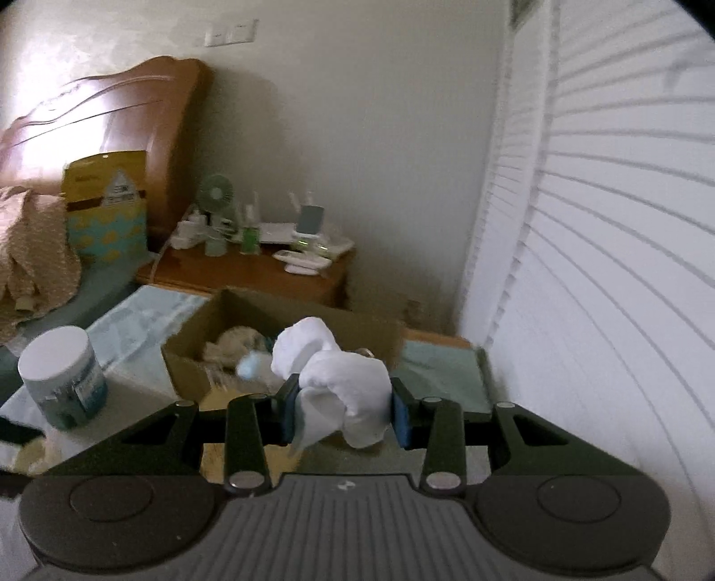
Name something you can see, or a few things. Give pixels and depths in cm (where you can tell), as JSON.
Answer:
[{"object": "open cardboard box", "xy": [188, 358]}, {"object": "bundled white sock", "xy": [344, 385], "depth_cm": 12.8}]

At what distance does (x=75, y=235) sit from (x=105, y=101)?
0.59 m

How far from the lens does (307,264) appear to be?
2.509 ft

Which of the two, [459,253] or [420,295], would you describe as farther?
[420,295]

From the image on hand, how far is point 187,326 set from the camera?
32.4 cm

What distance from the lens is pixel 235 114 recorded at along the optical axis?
0.86m

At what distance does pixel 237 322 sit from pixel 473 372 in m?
0.31

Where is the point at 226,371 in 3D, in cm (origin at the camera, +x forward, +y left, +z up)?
(32.9, 12.4, -6.7)

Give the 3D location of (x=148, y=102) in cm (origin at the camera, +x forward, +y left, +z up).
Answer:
(76.2, 62.0, 64.1)

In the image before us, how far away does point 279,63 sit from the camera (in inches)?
30.57

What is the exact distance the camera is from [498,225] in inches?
25.33

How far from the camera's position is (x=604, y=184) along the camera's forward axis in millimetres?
198

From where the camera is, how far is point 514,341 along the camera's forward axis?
1.219ft

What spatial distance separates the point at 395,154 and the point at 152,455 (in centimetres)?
92.8

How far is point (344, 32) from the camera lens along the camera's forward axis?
0.71 m

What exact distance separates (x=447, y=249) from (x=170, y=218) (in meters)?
0.81

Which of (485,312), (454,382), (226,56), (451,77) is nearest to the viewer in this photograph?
(454,382)

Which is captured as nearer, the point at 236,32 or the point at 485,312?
the point at 485,312
